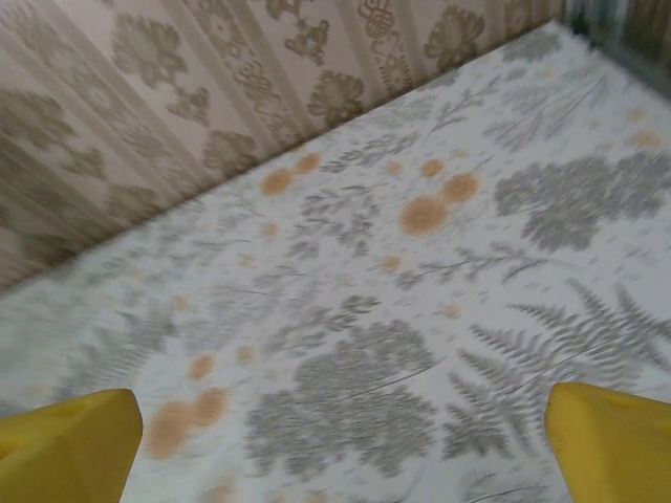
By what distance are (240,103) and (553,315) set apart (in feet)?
1.202

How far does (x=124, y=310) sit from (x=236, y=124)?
0.787ft

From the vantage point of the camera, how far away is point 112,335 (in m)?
0.428

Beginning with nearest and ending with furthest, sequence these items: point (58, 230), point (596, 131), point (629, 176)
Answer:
point (629, 176) → point (596, 131) → point (58, 230)

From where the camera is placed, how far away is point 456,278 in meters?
0.315

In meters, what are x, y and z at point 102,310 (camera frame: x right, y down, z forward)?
(-0.265, 0.067, 0.456)

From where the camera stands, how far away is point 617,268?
0.274 metres

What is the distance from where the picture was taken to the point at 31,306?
51.5 cm

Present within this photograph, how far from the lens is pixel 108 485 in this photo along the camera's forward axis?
0.082 m

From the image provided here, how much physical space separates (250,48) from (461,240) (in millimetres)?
280

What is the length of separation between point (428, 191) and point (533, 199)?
0.289ft

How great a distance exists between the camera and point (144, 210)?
522mm

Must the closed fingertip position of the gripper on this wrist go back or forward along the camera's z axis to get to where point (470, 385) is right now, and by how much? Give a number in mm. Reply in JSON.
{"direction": "forward", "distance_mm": 177}

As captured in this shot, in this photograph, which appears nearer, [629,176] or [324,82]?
[629,176]

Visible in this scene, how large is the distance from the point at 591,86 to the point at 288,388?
37.4 cm

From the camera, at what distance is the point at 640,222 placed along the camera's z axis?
28.5cm

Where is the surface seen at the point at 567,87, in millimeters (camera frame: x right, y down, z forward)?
(213, -152, 376)

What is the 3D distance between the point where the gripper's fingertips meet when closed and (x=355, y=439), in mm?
208

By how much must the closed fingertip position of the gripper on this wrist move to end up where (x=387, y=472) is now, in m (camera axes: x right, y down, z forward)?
(0.030, 0.106, 0.167)

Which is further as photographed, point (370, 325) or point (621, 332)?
point (370, 325)

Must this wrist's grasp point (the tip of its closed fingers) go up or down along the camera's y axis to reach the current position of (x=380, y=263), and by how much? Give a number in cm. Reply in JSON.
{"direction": "up", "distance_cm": 2.5}

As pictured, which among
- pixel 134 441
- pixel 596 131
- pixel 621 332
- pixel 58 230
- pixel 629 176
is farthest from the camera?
pixel 58 230

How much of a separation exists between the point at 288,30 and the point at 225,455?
0.385 meters

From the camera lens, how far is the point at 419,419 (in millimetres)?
270

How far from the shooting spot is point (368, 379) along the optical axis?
0.979 feet

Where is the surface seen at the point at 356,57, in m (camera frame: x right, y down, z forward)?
(0.020, -0.207, 0.435)

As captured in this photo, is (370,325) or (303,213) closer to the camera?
(370,325)
